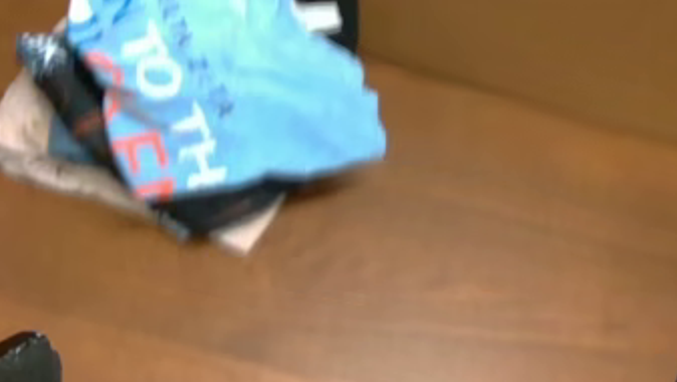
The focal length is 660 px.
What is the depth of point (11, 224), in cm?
59.4
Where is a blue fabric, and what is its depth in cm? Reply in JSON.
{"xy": [242, 105], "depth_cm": 54.3}
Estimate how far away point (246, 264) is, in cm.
61.7
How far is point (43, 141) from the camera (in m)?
0.583
